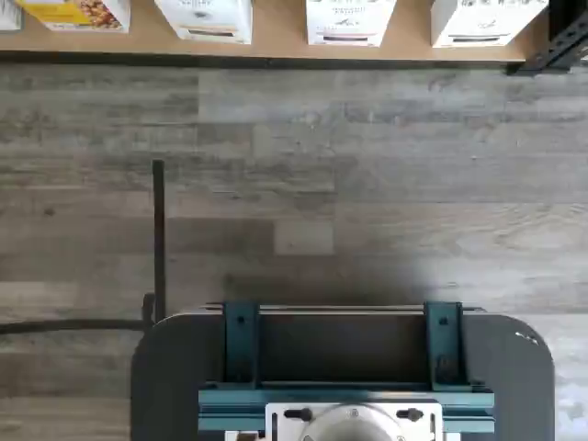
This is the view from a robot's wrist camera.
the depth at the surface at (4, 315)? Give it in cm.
That's 99.7 centimetres.
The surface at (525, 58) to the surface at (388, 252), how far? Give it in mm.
392 millimetres or so.
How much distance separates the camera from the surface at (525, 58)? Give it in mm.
Close to 919 millimetres.
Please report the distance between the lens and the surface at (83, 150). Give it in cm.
About 100.0 centimetres from the camera.
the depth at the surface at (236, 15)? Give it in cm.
It's about 80.9 centimetres away.
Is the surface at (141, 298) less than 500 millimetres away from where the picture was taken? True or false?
false
